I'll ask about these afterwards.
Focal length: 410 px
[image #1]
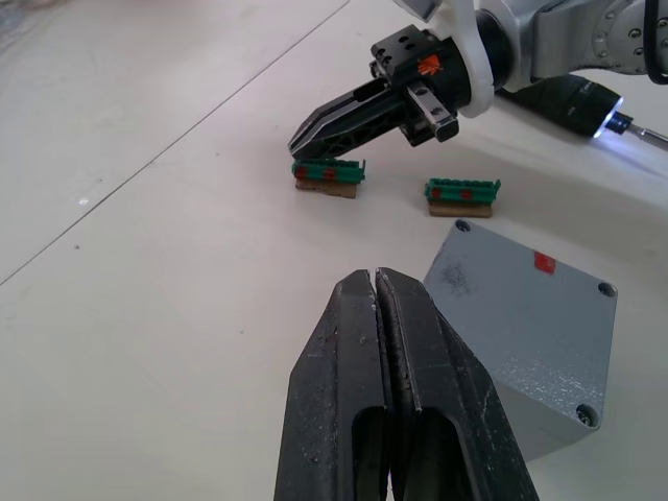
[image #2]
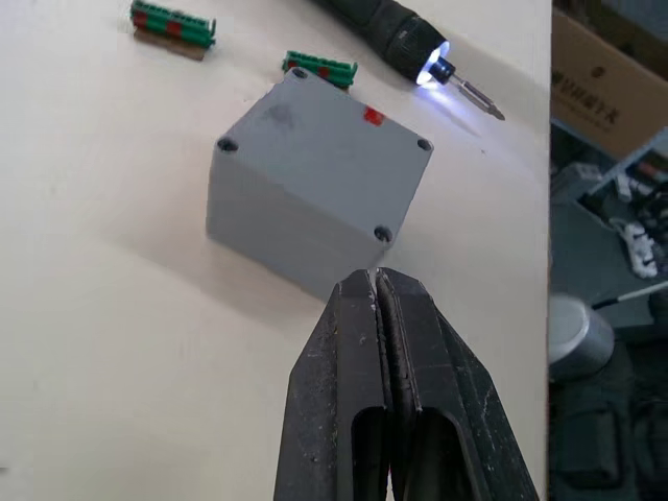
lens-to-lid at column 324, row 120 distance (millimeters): 178
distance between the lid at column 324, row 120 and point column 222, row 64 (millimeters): 122
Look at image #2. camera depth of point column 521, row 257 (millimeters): 260
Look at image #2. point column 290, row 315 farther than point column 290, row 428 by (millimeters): 129
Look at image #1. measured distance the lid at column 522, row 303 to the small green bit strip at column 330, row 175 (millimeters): 148
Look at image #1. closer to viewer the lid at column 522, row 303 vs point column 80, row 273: lid at column 522, row 303
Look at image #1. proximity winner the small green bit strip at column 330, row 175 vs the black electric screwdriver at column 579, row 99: small green bit strip
